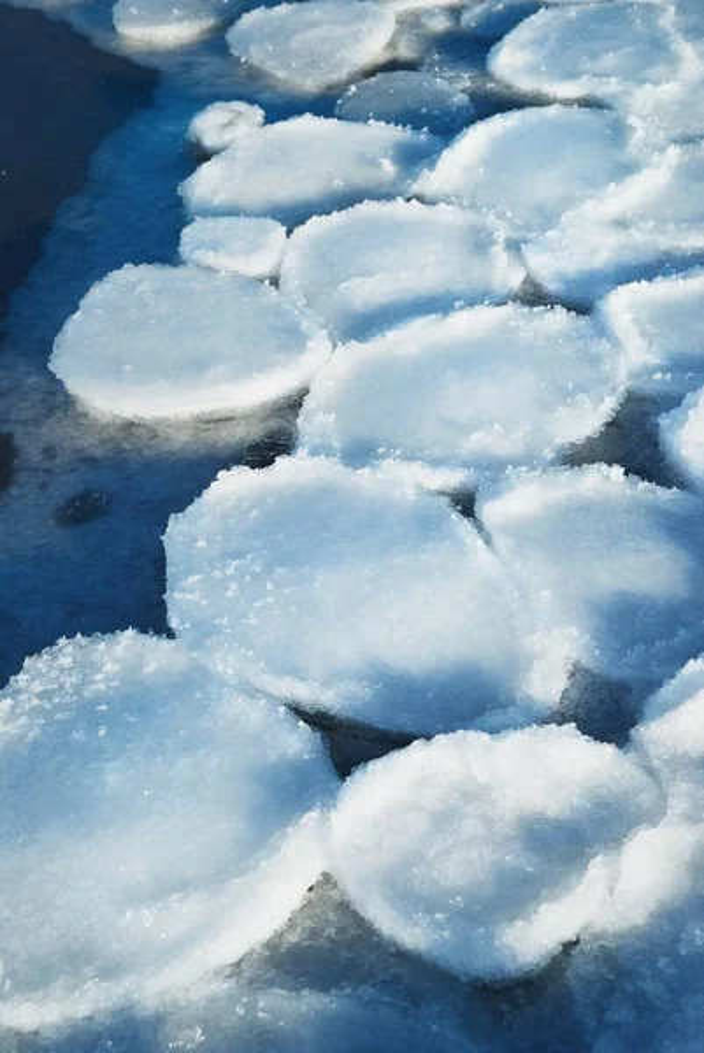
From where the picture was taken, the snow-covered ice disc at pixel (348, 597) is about 2.28 m away.
